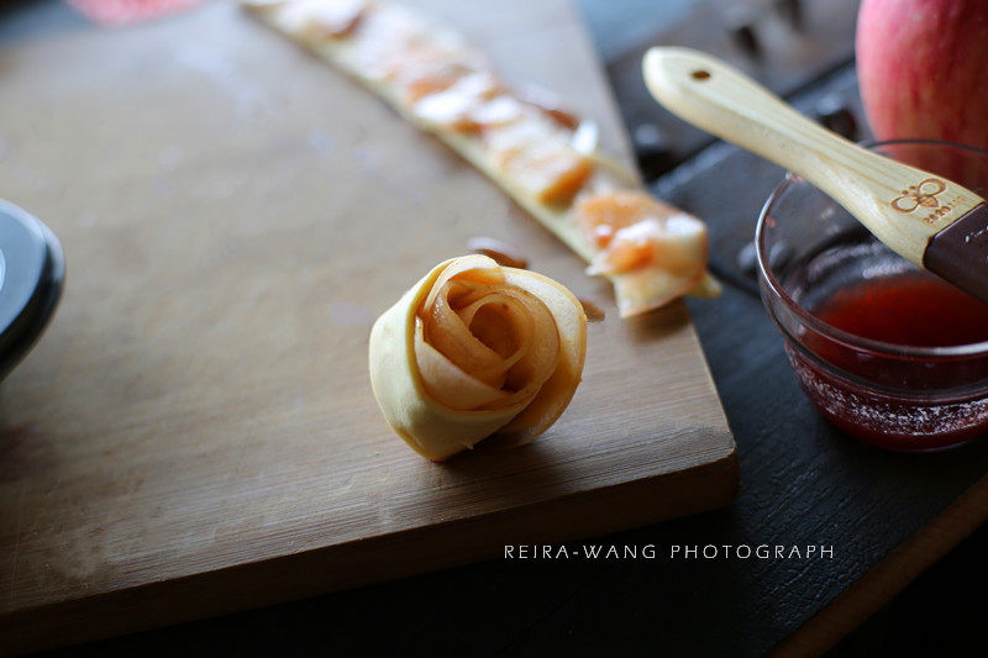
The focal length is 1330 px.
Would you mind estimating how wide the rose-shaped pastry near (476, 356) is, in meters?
Approximately 0.05 meters.
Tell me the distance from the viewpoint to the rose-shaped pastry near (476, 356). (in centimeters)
About 33 centimeters from the camera.
